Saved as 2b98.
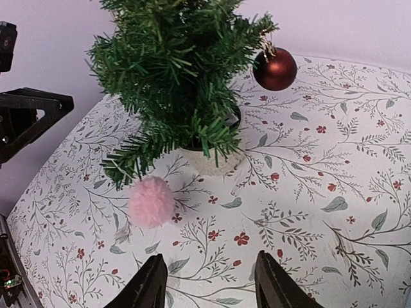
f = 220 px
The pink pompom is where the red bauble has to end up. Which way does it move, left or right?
left
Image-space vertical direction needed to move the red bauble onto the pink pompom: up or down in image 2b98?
down
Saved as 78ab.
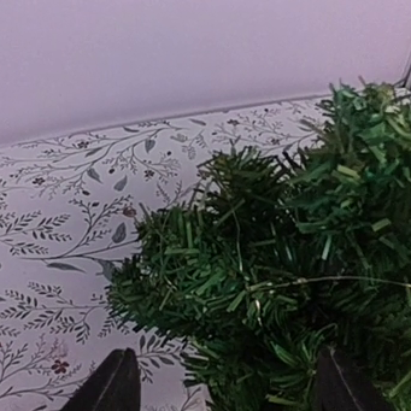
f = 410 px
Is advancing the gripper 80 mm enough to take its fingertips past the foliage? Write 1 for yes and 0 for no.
1
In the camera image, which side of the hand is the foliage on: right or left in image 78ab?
right
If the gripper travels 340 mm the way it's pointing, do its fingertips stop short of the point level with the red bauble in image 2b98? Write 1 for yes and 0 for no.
0
